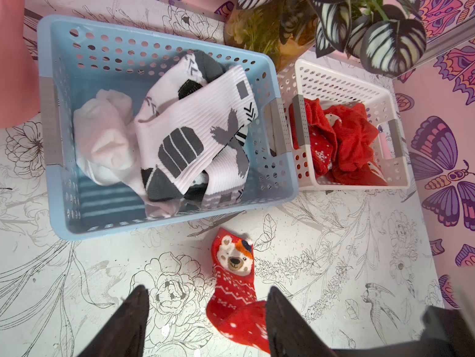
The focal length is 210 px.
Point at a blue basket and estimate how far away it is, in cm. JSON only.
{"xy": [94, 55], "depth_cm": 25.4}
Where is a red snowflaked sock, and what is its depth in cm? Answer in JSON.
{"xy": [231, 252], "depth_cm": 30.0}
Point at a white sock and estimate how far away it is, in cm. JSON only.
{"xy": [182, 137], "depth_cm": 24.4}
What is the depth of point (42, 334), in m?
0.226
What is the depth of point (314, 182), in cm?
31.4
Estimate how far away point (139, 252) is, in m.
0.278
